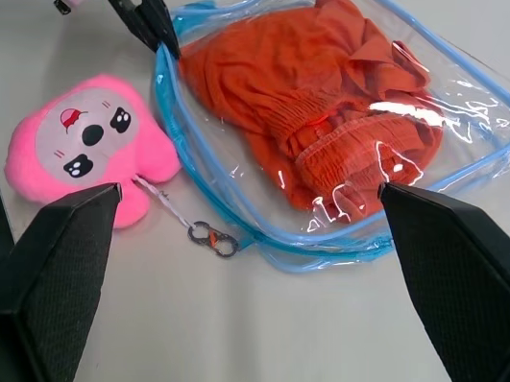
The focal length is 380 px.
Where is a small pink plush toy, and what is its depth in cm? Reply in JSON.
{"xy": [95, 136], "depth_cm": 22.5}
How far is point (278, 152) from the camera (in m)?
0.25
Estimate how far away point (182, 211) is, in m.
0.25
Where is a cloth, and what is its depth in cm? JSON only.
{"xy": [296, 76], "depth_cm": 27.2}
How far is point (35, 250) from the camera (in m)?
0.06
